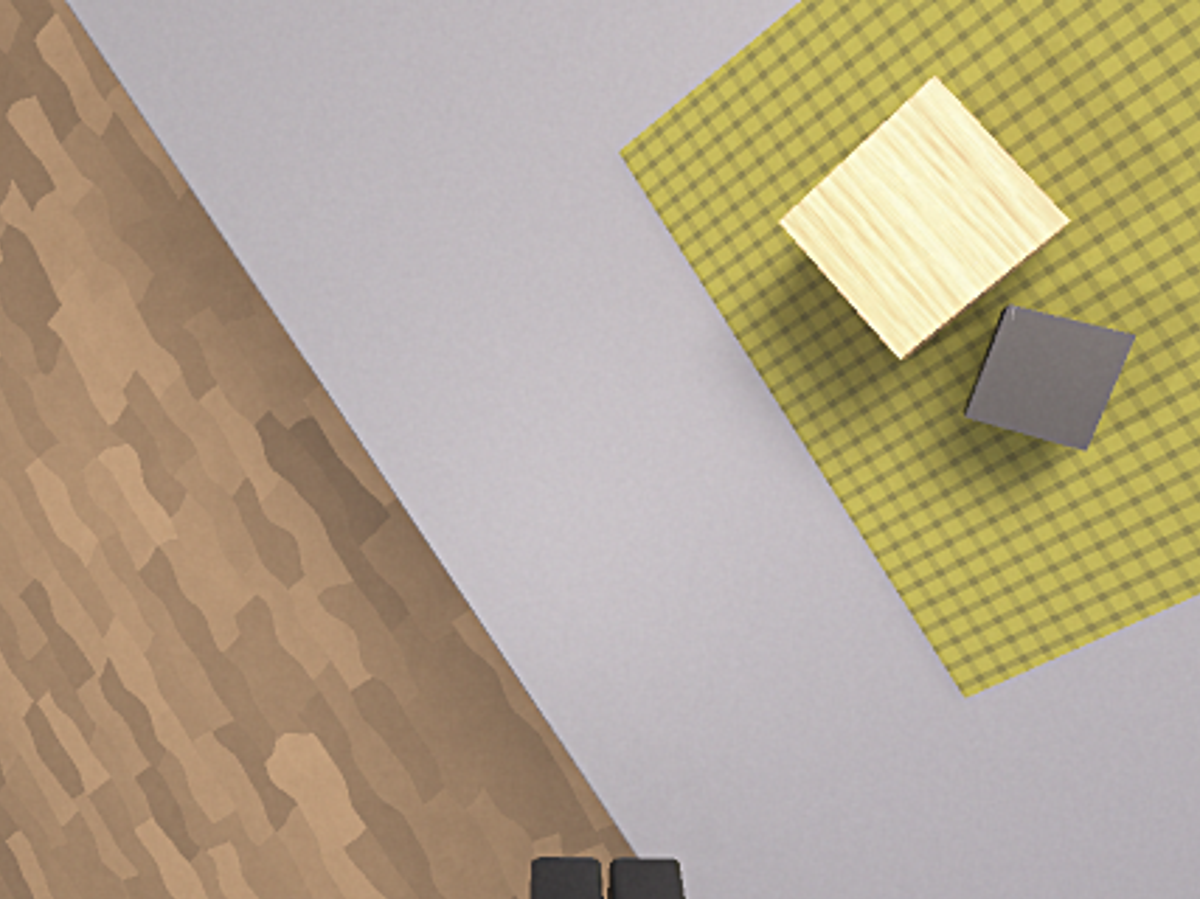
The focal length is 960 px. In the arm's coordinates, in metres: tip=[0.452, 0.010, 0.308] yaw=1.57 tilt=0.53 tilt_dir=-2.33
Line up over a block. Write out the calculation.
Block: pixel (1046, 375)
Spot straight below the gripper: (833, 526)
Gap right in the image ≈ 0.066 m
Gap up in the image ≈ 0.061 m
Image right, in the arm's axes = (cos(yaw), sin(yaw)) = (cos(1.57), sin(1.57)) = (0.001, 1.000)
Image up, in the arm's axes = (-sin(yaw), cos(yaw)) = (-1.000, 0.001)
Move = gap right × image right + gap up × image up = 0.066 × (0.001, 1.000) + 0.061 × (-1.000, 0.001) = (-0.061, 0.066) m
Goal = tip + move = (0.452, 0.010) + (-0.061, 0.066) = (0.391, 0.076) m
Distance to move = √((-0.061)² + 0.066²) = 0.090 m
Lined up before moving (within 0.02 m)? 0.090 ≥ 0.02, so no
